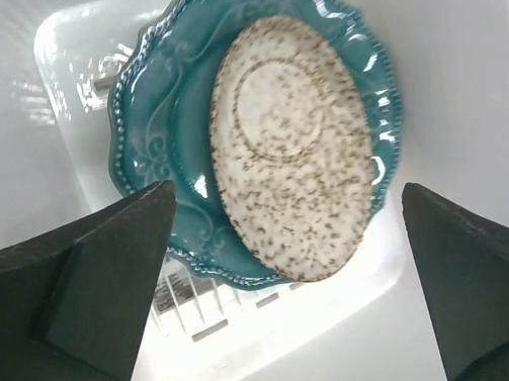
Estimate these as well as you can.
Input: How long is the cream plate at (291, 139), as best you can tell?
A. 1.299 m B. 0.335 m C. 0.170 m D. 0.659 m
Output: C
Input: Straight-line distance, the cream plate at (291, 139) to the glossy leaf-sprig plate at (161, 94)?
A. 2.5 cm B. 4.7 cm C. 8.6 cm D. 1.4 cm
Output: C
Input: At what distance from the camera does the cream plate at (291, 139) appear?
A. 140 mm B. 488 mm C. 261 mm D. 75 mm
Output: C
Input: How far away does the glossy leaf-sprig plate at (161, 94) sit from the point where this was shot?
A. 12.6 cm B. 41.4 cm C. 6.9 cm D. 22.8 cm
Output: D
